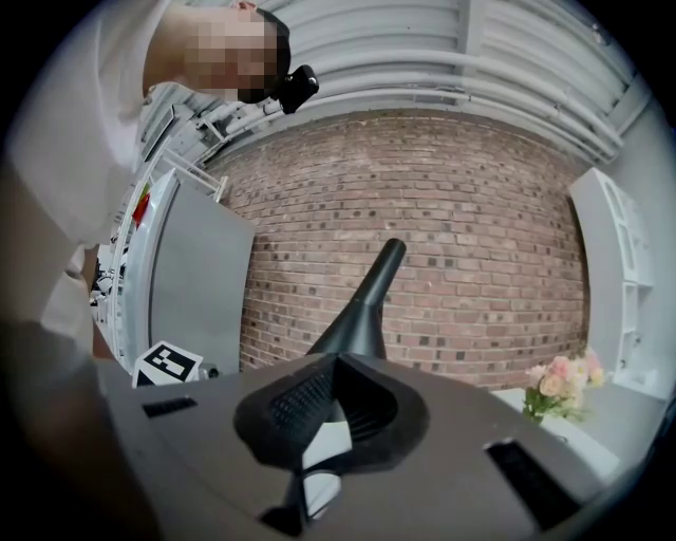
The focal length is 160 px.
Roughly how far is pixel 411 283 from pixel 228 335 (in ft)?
3.15

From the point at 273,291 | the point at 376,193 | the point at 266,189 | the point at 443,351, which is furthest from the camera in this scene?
the point at 266,189

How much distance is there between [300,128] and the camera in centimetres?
107.9

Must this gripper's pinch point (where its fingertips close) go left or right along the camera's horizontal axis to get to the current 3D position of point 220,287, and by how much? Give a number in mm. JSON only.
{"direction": "left", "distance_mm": 576}

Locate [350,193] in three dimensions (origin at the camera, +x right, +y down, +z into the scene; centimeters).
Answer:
(6.0, -40.9, 82.4)

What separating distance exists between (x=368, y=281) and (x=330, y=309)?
53.9 centimetres

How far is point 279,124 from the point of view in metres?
1.19

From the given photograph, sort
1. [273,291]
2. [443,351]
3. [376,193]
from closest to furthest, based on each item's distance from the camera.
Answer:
[443,351]
[376,193]
[273,291]

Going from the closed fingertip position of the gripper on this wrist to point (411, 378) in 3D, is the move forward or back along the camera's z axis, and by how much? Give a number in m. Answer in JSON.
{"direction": "back", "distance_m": 0.036}

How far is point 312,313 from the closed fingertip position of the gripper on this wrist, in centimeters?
69.5

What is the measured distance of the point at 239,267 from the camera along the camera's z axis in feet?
2.59

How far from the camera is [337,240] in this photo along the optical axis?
796 mm

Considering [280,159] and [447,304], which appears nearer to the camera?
[447,304]

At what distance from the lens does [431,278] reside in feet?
2.11

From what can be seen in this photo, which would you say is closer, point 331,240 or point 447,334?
point 447,334

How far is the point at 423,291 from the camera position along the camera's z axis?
0.65 m

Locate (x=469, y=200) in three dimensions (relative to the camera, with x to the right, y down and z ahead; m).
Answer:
(0.659, -0.348, 0.643)

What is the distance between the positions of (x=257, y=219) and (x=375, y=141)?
0.93 m

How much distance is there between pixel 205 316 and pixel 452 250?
1.17 metres

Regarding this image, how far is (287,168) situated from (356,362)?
4.101ft

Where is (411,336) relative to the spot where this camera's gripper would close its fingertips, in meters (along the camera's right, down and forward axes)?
(0.317, 0.238, 0.520)

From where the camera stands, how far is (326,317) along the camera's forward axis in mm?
746

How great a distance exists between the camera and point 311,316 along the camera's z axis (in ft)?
2.52

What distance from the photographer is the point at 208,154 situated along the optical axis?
50.85 inches

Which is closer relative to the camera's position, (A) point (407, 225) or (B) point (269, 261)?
(A) point (407, 225)

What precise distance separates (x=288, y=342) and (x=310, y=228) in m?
0.62

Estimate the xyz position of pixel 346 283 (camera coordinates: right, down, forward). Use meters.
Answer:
(0.036, 0.069, 0.746)
